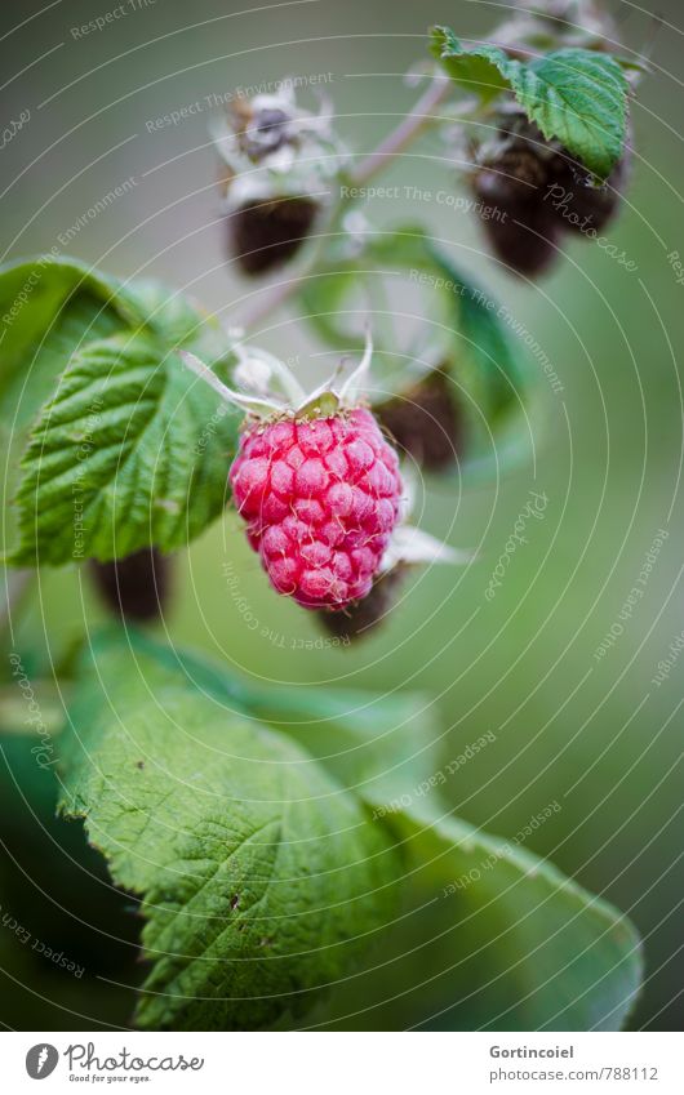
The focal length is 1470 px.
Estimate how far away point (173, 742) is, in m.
0.164
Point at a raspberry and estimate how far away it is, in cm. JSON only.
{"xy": [318, 503], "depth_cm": 14.6}
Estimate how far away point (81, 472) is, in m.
0.155
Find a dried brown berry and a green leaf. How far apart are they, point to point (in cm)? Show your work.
Dried brown berry: at (519, 197), depth ≈ 17.1 cm
Green leaf: at (445, 867), depth ≈ 17.9 cm
Difference across the image ≈ 8.0 cm
Depth difference = 17.9 - 17.1 = 0.8 cm
Total distance = sqrt(difference across the image^2 + depth difference^2) = sqrt(8.0^2 + 0.8^2) = 8.0 cm
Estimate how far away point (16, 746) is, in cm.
18.5
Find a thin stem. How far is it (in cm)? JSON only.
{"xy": [345, 200], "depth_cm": 18.0}
